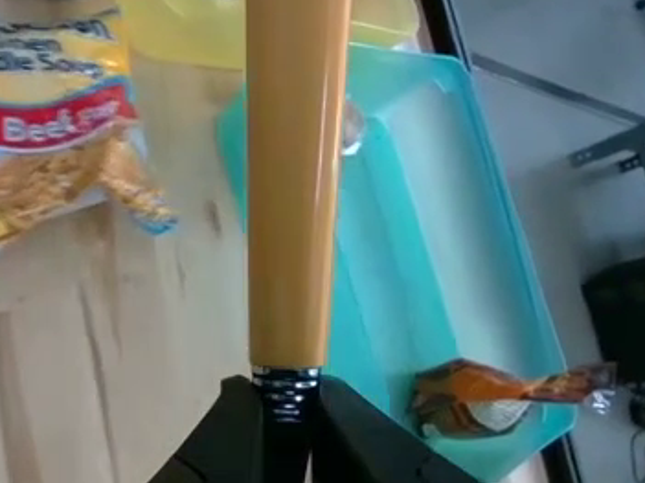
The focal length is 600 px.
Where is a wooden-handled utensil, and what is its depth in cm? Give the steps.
Position in the image: (296, 186)
Endpoints: (248, 176), (339, 176)
Size in pixels = 339 - 248 = 91 px
Physical size ~ 1.5 cm
Depth = focal length * physical size / size in pixels = 600 * 1.5 / 91 = 9.9 cm
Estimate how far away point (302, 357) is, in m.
0.102
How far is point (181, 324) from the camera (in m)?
0.301
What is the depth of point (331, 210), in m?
0.102
